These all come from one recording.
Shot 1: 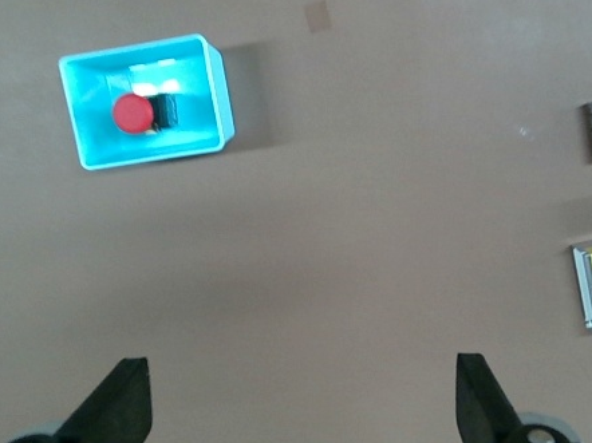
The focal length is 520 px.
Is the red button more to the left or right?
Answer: left
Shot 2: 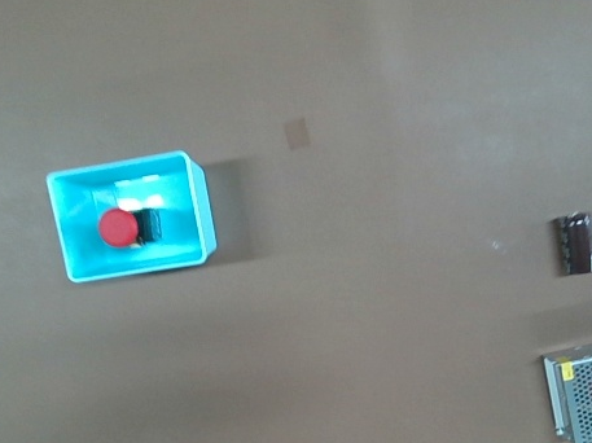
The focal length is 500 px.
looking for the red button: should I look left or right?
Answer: left
